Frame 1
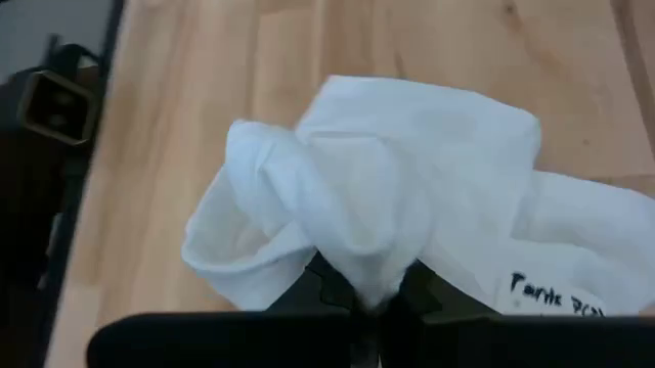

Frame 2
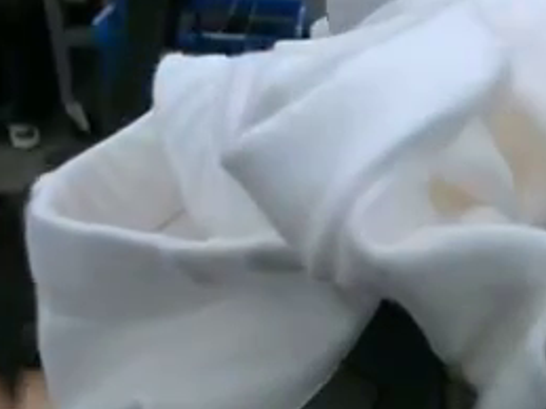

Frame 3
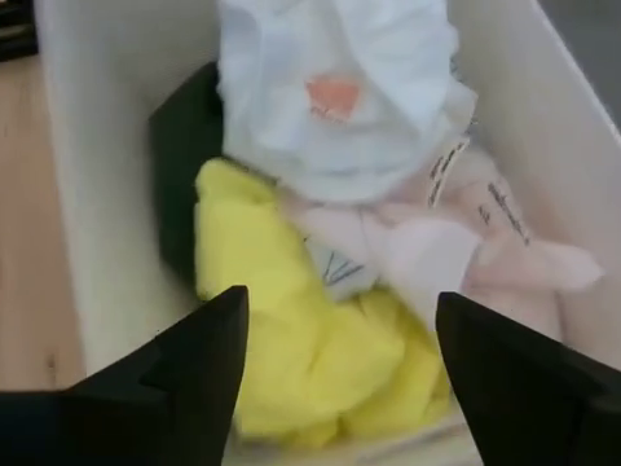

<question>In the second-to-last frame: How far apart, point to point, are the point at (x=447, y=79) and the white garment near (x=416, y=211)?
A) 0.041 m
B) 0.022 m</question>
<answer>B</answer>
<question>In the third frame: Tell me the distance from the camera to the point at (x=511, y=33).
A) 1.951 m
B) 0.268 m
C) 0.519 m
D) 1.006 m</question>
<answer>B</answer>
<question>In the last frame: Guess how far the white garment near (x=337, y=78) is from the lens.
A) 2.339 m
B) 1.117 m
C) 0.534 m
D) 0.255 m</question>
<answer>D</answer>
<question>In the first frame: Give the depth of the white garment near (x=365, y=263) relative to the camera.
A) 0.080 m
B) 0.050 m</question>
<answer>A</answer>
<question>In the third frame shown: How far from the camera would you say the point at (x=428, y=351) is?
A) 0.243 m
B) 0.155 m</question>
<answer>A</answer>
